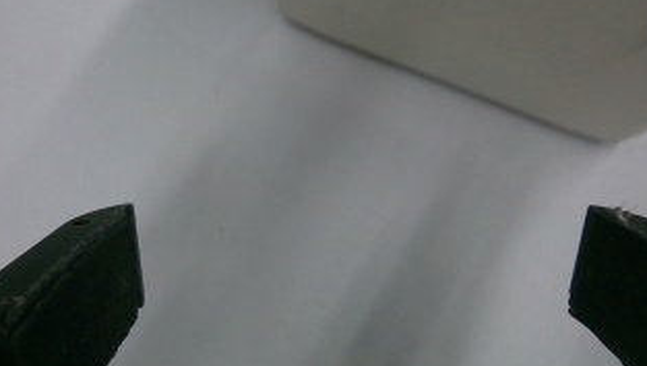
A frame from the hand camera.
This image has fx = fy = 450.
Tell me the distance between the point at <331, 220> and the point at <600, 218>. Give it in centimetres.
11.1 centimetres.

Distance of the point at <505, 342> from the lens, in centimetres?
16.6 centimetres.

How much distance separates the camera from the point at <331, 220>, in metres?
0.182 metres.

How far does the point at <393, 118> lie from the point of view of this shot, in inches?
7.6 inches.

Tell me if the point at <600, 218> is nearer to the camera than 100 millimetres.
Yes.

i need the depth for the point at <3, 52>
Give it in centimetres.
21.1 centimetres.

